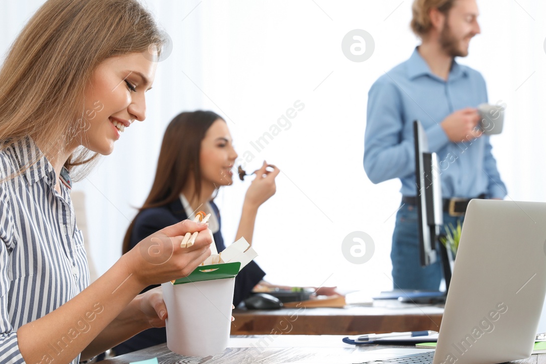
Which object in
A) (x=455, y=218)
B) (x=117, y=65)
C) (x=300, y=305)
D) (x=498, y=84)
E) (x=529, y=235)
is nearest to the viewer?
(x=529, y=235)

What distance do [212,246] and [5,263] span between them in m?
0.31

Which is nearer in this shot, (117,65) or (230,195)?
(117,65)

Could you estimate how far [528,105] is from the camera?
335 centimetres

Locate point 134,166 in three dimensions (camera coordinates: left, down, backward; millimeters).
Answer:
(748, -82, -3637)

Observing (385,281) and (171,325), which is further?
(385,281)

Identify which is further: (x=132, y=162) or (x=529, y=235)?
(x=132, y=162)

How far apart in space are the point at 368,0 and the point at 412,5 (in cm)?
43

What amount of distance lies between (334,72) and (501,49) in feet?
2.76

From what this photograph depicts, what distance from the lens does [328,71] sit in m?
3.49

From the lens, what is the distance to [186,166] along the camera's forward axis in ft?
7.50

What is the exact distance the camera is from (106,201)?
3.66 m

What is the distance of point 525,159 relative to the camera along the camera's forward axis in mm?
3358

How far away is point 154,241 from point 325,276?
8.45ft

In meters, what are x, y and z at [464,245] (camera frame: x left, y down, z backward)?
(-0.24, 0.08, -0.87)

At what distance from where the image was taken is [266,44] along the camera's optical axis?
3547mm

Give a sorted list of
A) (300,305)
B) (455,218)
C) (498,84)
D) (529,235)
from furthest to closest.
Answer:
1. (498,84)
2. (455,218)
3. (300,305)
4. (529,235)

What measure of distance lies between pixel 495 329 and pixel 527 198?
2522mm

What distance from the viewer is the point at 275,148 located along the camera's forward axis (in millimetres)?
3477

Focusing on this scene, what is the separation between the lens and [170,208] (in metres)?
2.21

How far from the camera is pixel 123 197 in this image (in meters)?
3.65

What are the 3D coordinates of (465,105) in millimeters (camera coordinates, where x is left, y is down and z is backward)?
(-893, -356, -3136)

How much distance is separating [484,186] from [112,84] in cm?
218
